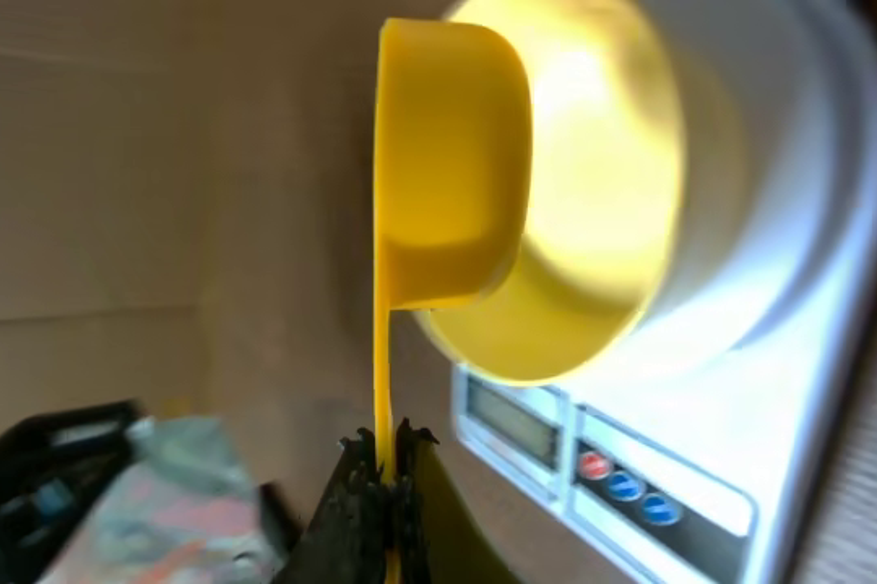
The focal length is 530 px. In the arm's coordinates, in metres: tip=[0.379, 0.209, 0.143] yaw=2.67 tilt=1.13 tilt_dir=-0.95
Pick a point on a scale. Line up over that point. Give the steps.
Scale: at (799, 373)
Going straight down, the gripper lands at: (751, 409)
Error right in the image ≈ 0.012 m
Error up in the image ≈ 0.013 m
Image right, in the arm's axes = (cos(yaw), sin(yaw)) = (cos(2.67), sin(2.67)) = (-0.891, 0.454)
Image up, in the arm's axes = (-sin(yaw), cos(yaw)) = (-0.454, -0.891)
Move = error right × image right + error up × image up = 0.012 × (-0.891, 0.454) + 0.013 × (-0.454, -0.891) = (-0.017, -0.006) m
Goal = tip + move = (0.379, 0.209) + (-0.017, -0.006) = (0.362, 0.203) m
Distance to move = √((-0.017)² + (-0.006)²) = 0.018 m
Lined up already (within 0.02 m)? 0.018 < 0.02, so yes
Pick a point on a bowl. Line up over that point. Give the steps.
Bowl: at (598, 211)
Going straight down, the gripper lands at: (751, 409)
Error right in the image ≈ -0.037 m
Error up in the image ≈ 0.062 m
Image right, in the arm's axes = (cos(yaw), sin(yaw)) = (cos(2.67), sin(2.67)) = (-0.891, 0.454)
Image up, in the arm's axes = (-sin(yaw), cos(yaw)) = (-0.454, -0.891)
Move = error right × image right + error up × image up = -0.037 × (-0.891, 0.454) + 0.062 × (-0.454, -0.891) = (0.005, -0.072) m
Goal = tip + move = (0.379, 0.209) + (0.005, -0.072) = (0.384, 0.137) m
Distance to move = √(0.005² + (-0.072)²) = 0.072 m
Lined up already (within 0.02 m)? 0.072 ≥ 0.02, so no
